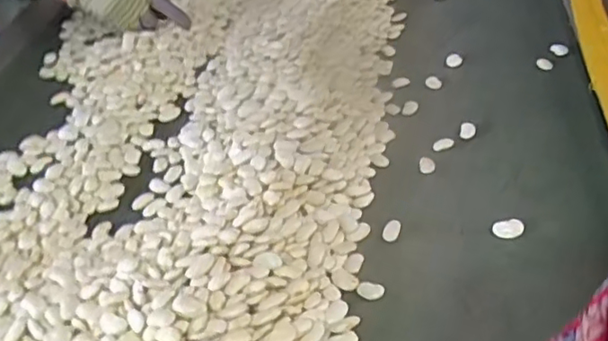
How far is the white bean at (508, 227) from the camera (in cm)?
55.2
